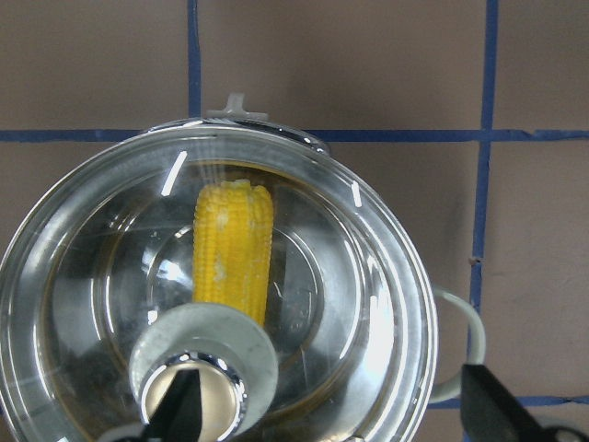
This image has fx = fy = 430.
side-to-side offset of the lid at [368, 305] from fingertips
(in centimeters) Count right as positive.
3.6
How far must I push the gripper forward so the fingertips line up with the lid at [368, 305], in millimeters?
128
